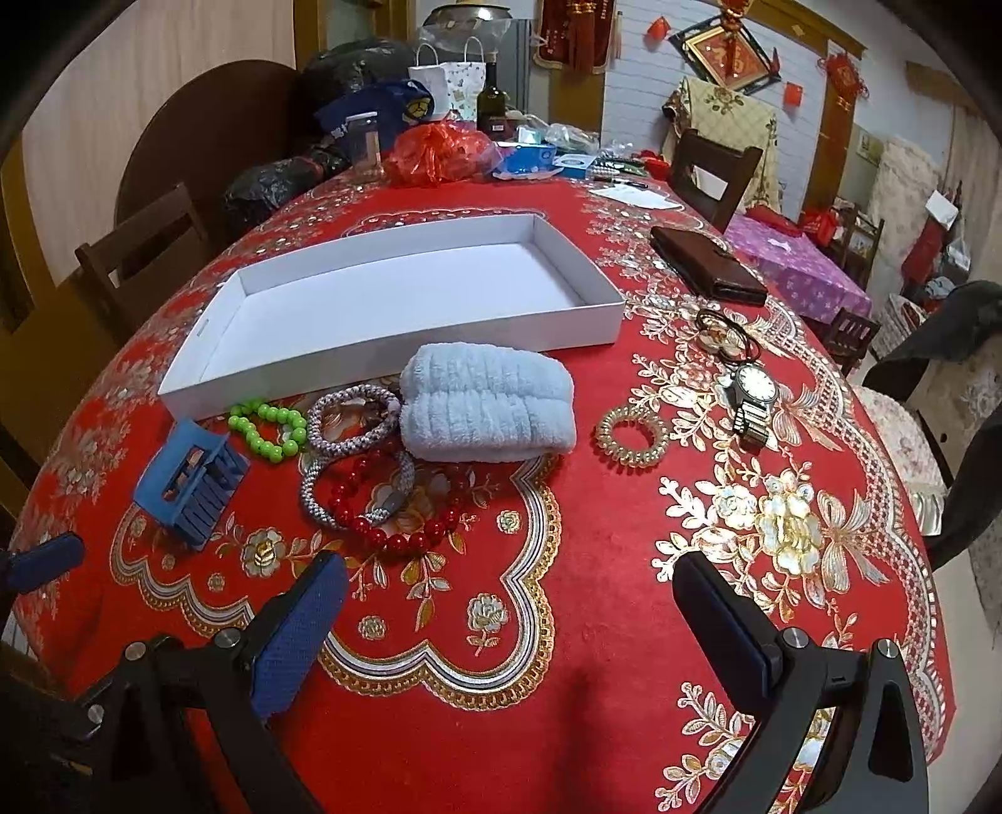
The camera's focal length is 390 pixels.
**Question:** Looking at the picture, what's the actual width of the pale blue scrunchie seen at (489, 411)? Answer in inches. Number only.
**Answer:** 2.0

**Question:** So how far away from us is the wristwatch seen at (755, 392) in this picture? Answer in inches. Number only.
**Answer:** 8.5

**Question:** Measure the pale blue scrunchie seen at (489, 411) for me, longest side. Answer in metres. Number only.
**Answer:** 0.076

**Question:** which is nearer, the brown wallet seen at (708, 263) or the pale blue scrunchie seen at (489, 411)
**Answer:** pale blue scrunchie

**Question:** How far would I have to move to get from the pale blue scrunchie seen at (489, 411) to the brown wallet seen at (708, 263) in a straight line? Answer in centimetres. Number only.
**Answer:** 33.9

